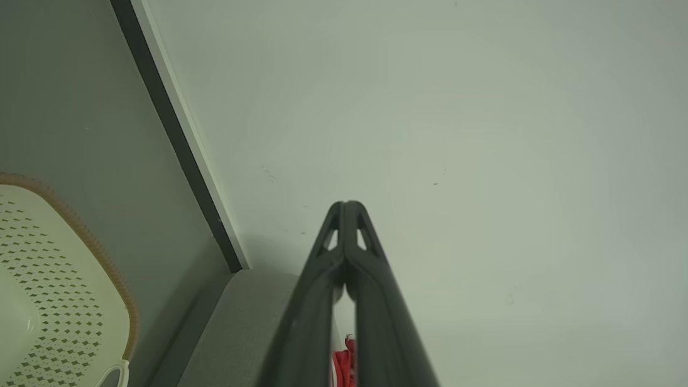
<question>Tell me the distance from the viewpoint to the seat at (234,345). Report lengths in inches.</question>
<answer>I'd say 24.4 in.</answer>
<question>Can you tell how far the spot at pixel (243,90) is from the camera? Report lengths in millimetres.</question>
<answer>598 mm or so.</answer>
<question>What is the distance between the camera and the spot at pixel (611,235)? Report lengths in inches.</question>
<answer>It's about 26.7 in away.</answer>
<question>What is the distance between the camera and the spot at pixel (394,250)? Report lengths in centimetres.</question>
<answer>It's 79.5 cm away.</answer>
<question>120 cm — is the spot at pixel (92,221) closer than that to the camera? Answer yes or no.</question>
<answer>yes</answer>
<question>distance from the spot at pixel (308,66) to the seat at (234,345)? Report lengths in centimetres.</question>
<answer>58.0 cm or so.</answer>
